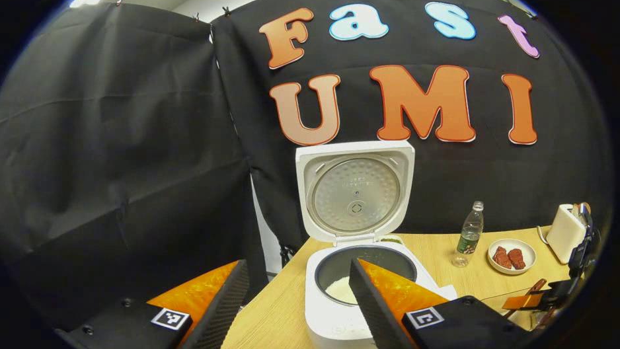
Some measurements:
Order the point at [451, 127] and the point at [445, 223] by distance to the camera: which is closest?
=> the point at [451, 127]
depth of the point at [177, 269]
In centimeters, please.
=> 57.4cm
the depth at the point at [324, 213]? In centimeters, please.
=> 47.2cm
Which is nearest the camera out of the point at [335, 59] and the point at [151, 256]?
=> the point at [151, 256]
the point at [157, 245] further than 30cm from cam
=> yep
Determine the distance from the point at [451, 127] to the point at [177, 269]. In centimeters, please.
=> 111.2cm
